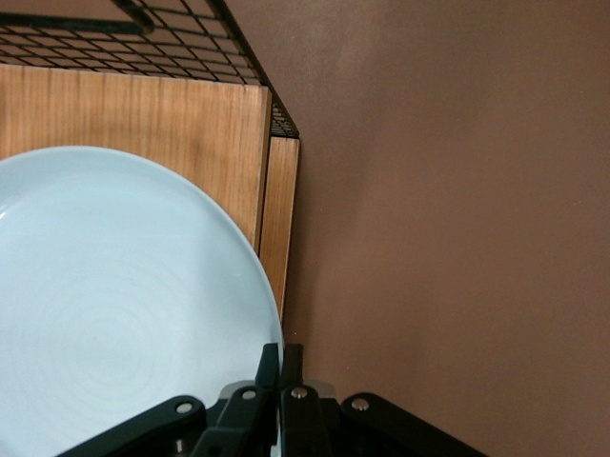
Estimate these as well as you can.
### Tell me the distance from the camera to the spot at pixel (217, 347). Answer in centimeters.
around 16.3 centimetres

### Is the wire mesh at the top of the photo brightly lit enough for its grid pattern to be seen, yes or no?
Yes

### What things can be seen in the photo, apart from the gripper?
A pale-blue plate, a wooden object, and a black wire mesh item are in view against a brown surface.

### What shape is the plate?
Round

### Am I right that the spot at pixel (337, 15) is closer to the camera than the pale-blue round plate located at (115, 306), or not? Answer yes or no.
no

